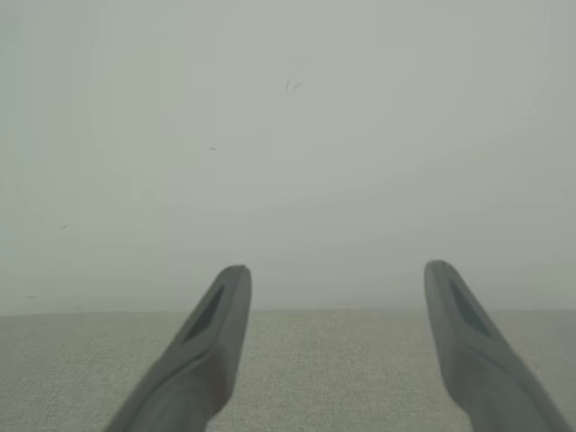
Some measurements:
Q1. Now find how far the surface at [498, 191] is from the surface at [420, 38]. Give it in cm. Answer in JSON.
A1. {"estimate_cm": 25.7}

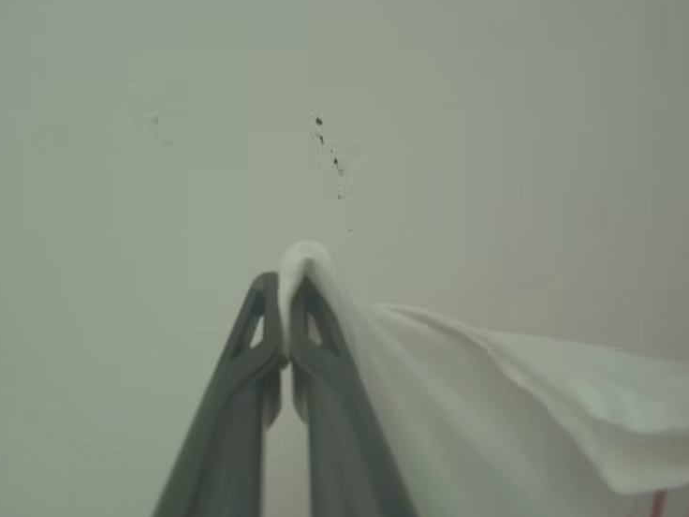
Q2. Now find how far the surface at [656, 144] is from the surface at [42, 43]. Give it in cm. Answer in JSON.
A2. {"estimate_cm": 37.2}

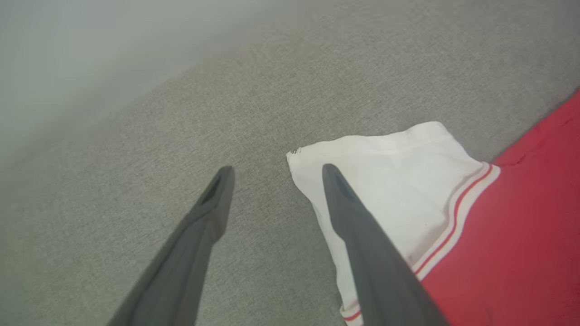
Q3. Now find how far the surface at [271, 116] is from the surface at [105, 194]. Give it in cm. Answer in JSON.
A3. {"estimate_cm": 17.2}

